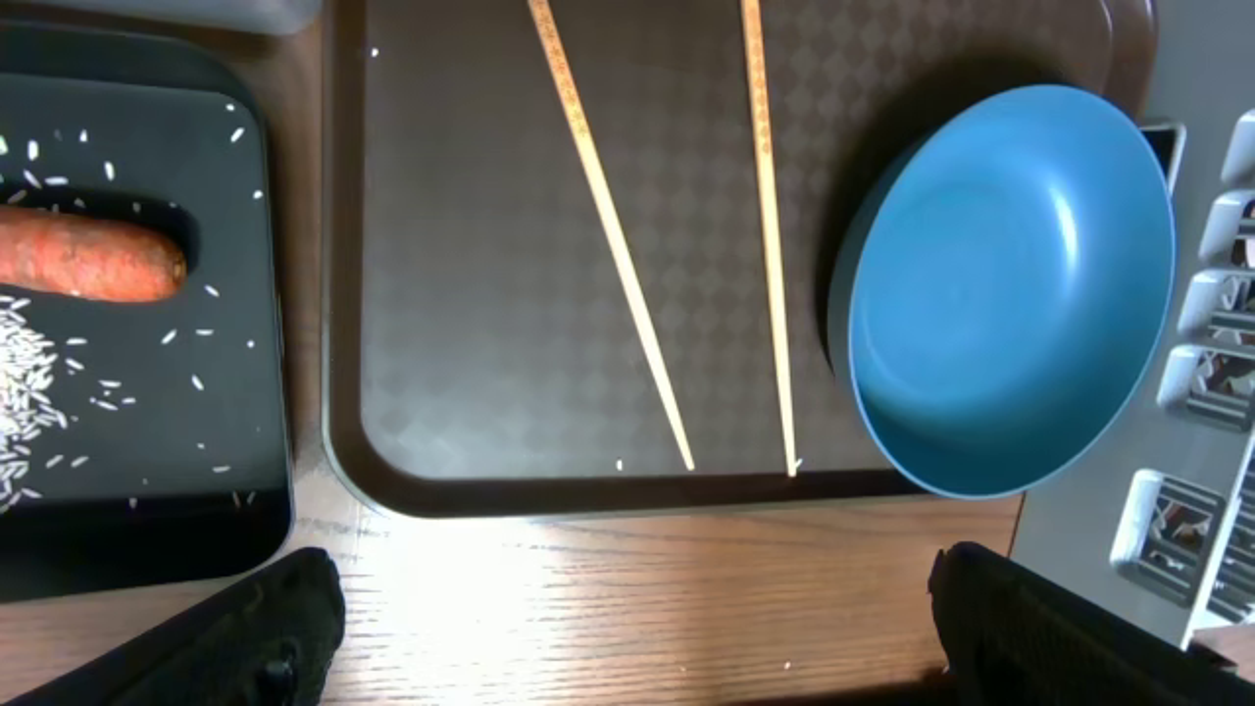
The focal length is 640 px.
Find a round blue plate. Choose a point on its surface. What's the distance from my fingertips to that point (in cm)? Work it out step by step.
Where the fingertips would meet: at (626, 579), depth ~ 9.5 cm
Round blue plate: at (1008, 304), depth ~ 36.2 cm
Ahead = object depth - fingertip depth = 36.2 - 9.5 = 26.7 cm
Right of the fingertips ~ 21.6 cm
Down from the fingertips ~ -6.2 cm
Distance = sqrt(ahead**2 + right**2 + down**2) = sqrt(26.7**2 + 21.6**2 + (-6.2)**2) = 34.9 cm
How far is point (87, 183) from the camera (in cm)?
22.6
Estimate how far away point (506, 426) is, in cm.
29.2
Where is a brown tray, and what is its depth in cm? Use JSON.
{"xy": [491, 399], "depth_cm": 28.7}
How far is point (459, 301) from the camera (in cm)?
27.4
